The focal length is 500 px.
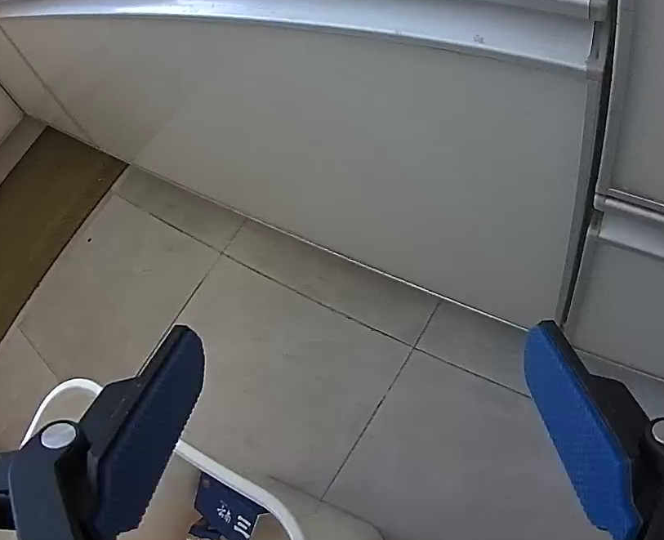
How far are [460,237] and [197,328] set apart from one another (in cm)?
40.7

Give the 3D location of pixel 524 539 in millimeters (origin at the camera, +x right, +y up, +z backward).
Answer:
(175, -263, -405)

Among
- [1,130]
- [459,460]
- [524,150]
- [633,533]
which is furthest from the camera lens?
[1,130]

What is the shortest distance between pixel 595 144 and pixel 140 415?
0.20m

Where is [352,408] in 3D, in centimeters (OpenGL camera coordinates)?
(2.0, -14.8, -52.3)

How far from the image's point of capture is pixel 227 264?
2.187 ft

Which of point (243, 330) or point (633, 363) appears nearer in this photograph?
point (633, 363)

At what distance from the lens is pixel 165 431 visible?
0.09 meters

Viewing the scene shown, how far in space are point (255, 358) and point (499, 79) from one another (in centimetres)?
46.5

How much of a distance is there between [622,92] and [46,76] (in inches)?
27.79

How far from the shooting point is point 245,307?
62.5 centimetres

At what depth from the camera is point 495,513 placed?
42.7 centimetres

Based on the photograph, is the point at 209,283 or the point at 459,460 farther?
the point at 209,283

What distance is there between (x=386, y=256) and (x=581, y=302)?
7.04 inches

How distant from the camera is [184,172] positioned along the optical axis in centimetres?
57.7

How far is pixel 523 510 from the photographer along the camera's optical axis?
41.9cm

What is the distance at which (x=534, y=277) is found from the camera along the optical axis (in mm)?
322

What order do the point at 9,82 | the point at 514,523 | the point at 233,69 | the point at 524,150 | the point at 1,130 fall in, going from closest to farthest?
the point at 524,150, the point at 233,69, the point at 514,523, the point at 9,82, the point at 1,130

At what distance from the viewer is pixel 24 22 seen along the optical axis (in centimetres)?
46.2

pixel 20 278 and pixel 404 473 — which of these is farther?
pixel 20 278

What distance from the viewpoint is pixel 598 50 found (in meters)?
0.15

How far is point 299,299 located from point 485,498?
0.31m

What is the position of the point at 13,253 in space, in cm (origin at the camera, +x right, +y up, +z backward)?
(-62.3, 1.1, -84.4)
